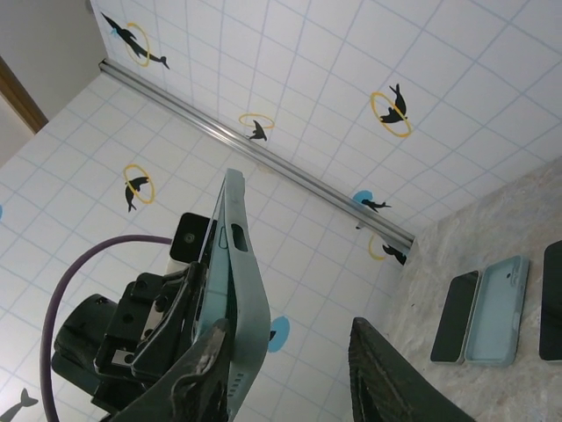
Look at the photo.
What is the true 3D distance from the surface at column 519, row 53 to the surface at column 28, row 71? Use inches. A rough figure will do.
92
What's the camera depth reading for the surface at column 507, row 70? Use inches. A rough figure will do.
18
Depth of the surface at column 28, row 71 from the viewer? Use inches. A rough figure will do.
75
